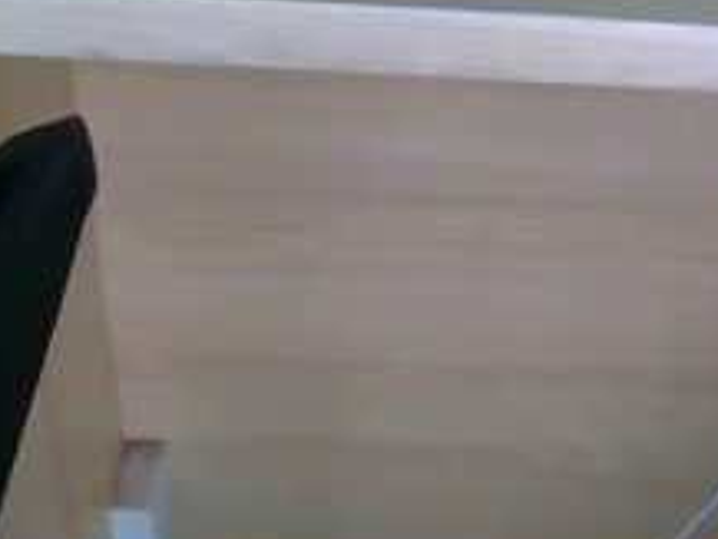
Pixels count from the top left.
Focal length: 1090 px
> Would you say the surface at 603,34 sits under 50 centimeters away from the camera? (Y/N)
Y
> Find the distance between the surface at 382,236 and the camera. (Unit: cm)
The surface at 382,236 sits about 83.9 centimeters away.
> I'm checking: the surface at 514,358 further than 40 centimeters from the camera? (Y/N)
Y
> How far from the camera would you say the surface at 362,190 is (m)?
Roughly 0.809 meters from the viewpoint.
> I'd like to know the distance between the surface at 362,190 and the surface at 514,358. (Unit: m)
0.226 meters or so.
